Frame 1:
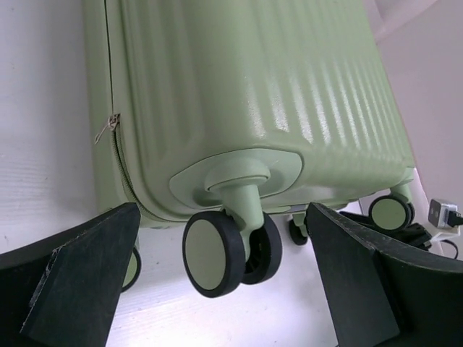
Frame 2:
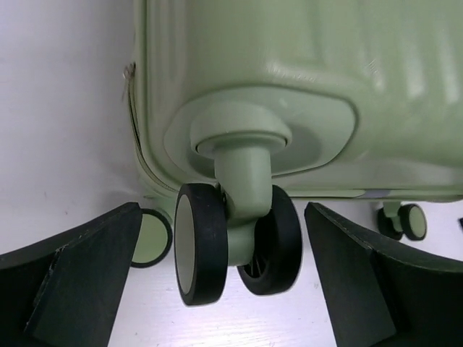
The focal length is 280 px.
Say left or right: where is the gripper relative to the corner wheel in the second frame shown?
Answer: Right.
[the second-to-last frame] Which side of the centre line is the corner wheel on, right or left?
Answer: Right.
